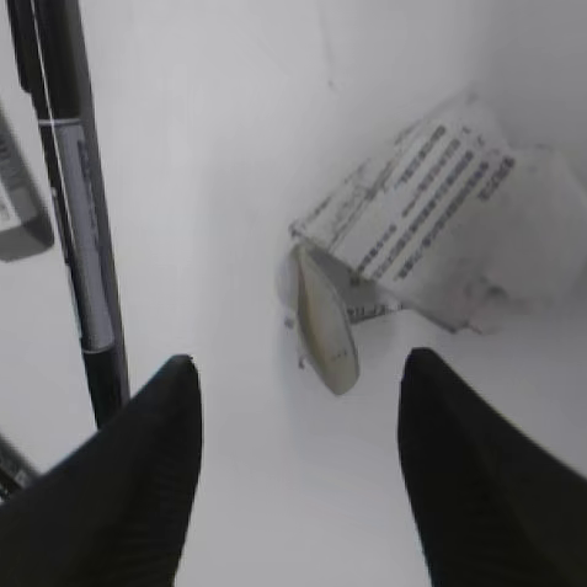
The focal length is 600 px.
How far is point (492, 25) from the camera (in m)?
0.142
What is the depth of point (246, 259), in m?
0.165
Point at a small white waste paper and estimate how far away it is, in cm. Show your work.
Position in the image: (462, 228)
Edge pixels: (299, 337), (563, 158)
Apparent span = sqrt((563 - 299)^2 + (337 - 158)^2) = 319 px
Real span: about 8.0 cm
Distance = focal length * real span / apparent span = 600 * 8.0 / 319 = 15.0 cm
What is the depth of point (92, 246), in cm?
16.0
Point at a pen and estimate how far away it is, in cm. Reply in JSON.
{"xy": [47, 25], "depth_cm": 13.9}
